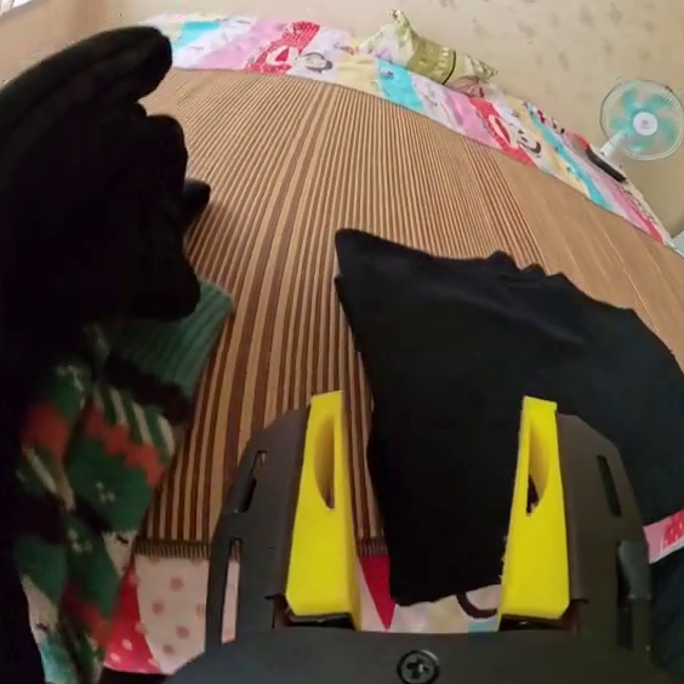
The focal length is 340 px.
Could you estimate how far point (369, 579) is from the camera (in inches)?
9.13

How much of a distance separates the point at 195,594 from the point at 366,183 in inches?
22.94

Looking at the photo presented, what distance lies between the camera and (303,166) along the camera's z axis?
21.17 inches

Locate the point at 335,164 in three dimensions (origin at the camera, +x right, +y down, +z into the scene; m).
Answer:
(-0.024, -0.304, 0.564)

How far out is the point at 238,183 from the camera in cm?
48.2

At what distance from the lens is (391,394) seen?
0.326 m

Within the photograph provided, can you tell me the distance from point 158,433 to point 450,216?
21.15 inches

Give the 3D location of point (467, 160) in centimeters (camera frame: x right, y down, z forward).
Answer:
(27.9, -45.8, 75.7)

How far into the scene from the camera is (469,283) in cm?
44.4

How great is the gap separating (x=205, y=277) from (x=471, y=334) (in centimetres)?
30.5

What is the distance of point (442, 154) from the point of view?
0.726m

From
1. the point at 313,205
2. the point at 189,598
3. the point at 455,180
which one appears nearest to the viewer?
the point at 189,598

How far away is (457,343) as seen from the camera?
0.367 metres

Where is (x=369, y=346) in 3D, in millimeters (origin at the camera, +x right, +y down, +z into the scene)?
(28, 4, 353)

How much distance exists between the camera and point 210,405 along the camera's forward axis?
0.962ft

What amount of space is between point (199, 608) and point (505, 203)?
83.5cm

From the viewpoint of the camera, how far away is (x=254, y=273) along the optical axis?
0.388 metres

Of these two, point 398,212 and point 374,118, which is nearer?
point 398,212

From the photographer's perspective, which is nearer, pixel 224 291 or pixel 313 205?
pixel 224 291

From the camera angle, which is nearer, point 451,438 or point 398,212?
point 451,438

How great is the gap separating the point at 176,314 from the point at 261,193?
0.276 meters

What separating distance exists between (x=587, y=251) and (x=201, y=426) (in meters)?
0.861

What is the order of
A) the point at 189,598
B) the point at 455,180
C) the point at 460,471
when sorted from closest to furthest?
1. the point at 189,598
2. the point at 460,471
3. the point at 455,180
